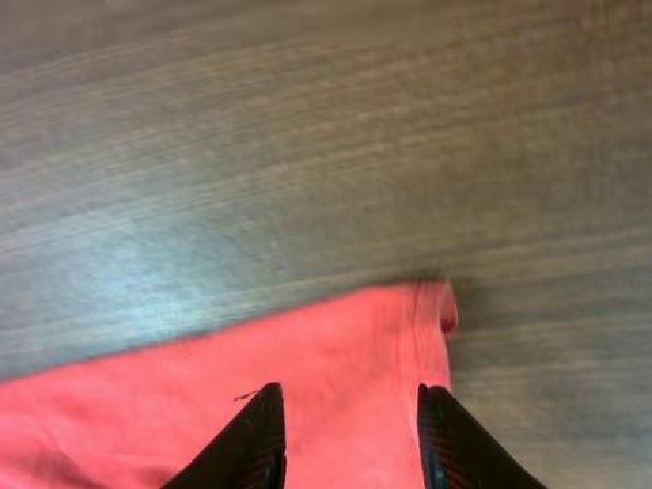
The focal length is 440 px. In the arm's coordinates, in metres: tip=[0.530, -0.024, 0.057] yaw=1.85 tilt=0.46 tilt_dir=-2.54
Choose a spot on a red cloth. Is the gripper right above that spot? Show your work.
Red cloth: at (101, 423)
Going straight down, the gripper lands at: (389, 342)
Offset right in the image: about -0.119 m
Offset up in the image: about -0.040 m
Image right, in the arm's axes = (cos(yaw), sin(yaw)) = (cos(1.85), sin(1.85)) = (-0.276, 0.961)
Image up, in the arm's axes = (-sin(yaw), cos(yaw)) = (-0.961, -0.276)
Move = offset right * image right + offset up * image up = -0.119 * (-0.276, 0.961) + (-0.040) * (-0.961, -0.276) = (0.071, -0.103) m
New position = tip + move = (0.530, -0.024) + (0.071, -0.103) = (0.601, -0.127) m
Length of the move = sqrt(0.071^2 + (-0.103)^2) = 0.125 m
Lined up (within 0.02 m)? 0.125 >= 0.02, so no
